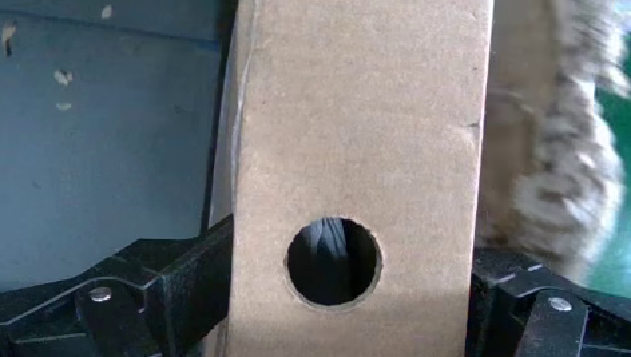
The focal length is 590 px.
How far is the box at 358,110 to the surface at 366,185 in cm?
approximately 1.5 cm
distance camera the box at 358,110
Answer in cm.
approximately 12.0 cm
For this image, determine the depth of the surface at 366,185. Answer in cm.
approximately 12.0 cm
The surface at 381,199 and the surface at 289,227: distance in cm?
approximately 2.0 cm
How far back from the lens is the surface at 289,227 in cm?
approximately 11.8 cm
Say the depth of the surface at 306,4. Answer in cm.
approximately 11.9 cm
